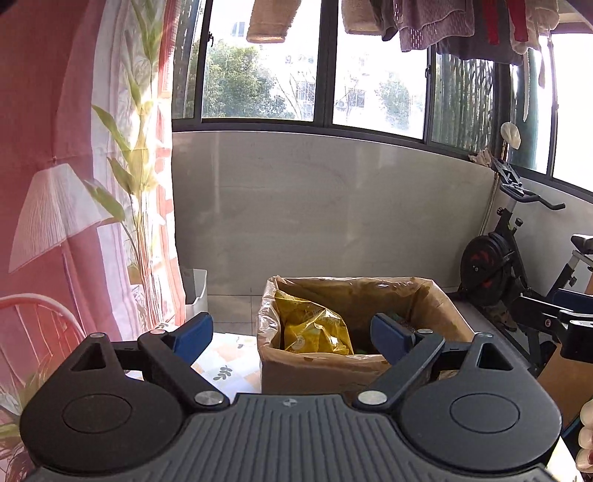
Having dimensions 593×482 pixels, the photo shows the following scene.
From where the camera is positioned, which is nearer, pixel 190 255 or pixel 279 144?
pixel 279 144

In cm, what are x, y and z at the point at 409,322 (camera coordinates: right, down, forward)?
(22.9, 13.5, 48.2)

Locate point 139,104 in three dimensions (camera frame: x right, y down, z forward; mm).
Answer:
(-340, -333, 494)

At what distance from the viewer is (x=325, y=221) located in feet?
5.196

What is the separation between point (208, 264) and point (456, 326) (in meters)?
1.428

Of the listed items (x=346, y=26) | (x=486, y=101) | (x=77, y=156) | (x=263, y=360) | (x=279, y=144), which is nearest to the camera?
(x=263, y=360)

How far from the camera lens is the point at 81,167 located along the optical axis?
13.60 inches

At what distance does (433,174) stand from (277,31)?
1.255 m

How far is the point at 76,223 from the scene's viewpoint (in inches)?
13.93

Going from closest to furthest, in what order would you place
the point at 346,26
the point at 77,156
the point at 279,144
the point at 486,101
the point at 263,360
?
1. the point at 263,360
2. the point at 77,156
3. the point at 346,26
4. the point at 279,144
5. the point at 486,101

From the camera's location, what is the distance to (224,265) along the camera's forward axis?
5.246 ft

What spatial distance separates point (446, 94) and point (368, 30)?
117.1cm

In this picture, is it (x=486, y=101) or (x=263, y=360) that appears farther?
(x=486, y=101)

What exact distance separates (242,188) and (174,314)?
840 millimetres

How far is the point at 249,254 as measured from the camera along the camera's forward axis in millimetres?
1594

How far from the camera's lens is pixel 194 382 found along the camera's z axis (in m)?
0.066

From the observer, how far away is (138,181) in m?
0.559

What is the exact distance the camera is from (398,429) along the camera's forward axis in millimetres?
48

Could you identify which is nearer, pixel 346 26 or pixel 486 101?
pixel 346 26

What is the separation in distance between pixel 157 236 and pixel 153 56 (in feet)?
1.589

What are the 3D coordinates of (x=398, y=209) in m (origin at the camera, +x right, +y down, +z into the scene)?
(0.674, -0.261, 1.616)

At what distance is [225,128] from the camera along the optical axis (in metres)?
1.388

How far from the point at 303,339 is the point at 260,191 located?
1.223 metres
